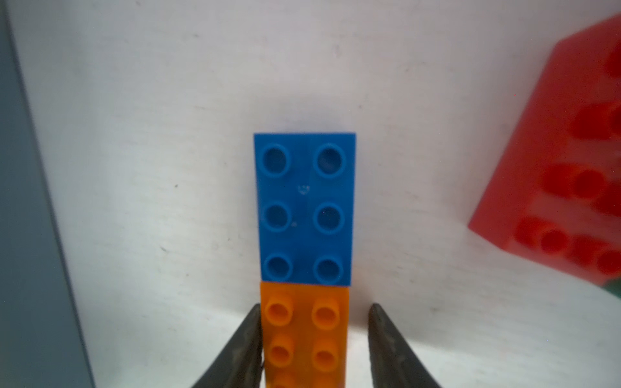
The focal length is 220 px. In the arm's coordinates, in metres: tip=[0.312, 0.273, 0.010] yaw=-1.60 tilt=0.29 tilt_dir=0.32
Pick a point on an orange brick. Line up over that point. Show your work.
Orange brick: pixel (304, 332)
Spot straight below the gripper: (314, 316)
Gap right in the image ≈ -0.001 m
Gap up in the image ≈ 0.008 m, after correcting for the viewing angle (in raw pixels, the point is below the landing spot)
Image right, in the arm's axes = (cos(yaw), sin(yaw)) = (cos(-1.60), sin(-1.60)) = (-0.029, -1.000)
Image up, in the arm's axes = (-sin(yaw), cos(yaw)) = (1.000, -0.029)
Move = gap right * image right + gap up * image up = -0.001 * (-0.029, -1.000) + 0.008 * (1.000, -0.029) = (0.008, 0.001) m
Goal = tip + move = (0.312, 0.273) + (0.008, 0.001) = (0.320, 0.274) m
Distance to move = sqrt(0.008^2 + 0.001^2) = 0.008 m
Already lined up (within 0.02 m)? 0.008 < 0.02, so yes
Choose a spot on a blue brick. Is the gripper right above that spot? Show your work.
Blue brick: pixel (304, 208)
Spot straight below the gripper: (314, 316)
Gap right in the image ≈ -0.001 m
Gap up in the image ≈ 0.051 m
Image right, in the arm's axes = (cos(yaw), sin(yaw)) = (cos(-1.60), sin(-1.60)) = (-0.029, -1.000)
Image up, in the arm's axes = (-sin(yaw), cos(yaw)) = (1.000, -0.029)
Move = gap right * image right + gap up * image up = -0.001 * (-0.029, -1.000) + 0.051 * (1.000, -0.029) = (0.051, 0.000) m
Goal = tip + move = (0.312, 0.273) + (0.051, 0.000) = (0.363, 0.273) m
Distance to move = sqrt(0.051^2 + 0.000^2) = 0.051 m
Lined up (within 0.02 m)? 0.051 >= 0.02, so no
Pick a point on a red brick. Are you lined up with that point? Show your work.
Red brick: pixel (564, 161)
Spot straight below the gripper: (314, 316)
Gap right in the image ≈ 0.072 m
Gap up in the image ≈ 0.065 m
Image right, in the arm's axes = (cos(yaw), sin(yaw)) = (cos(-1.60), sin(-1.60)) = (-0.029, -1.000)
Image up, in the arm's axes = (-sin(yaw), cos(yaw)) = (1.000, -0.029)
Move = gap right * image right + gap up * image up = 0.072 * (-0.029, -1.000) + 0.065 * (1.000, -0.029) = (0.063, -0.074) m
Goal = tip + move = (0.312, 0.273) + (0.063, -0.074) = (0.375, 0.199) m
Distance to move = sqrt(0.063^2 + (-0.074)^2) = 0.097 m
Lined up (within 0.02 m)? 0.097 >= 0.02, so no
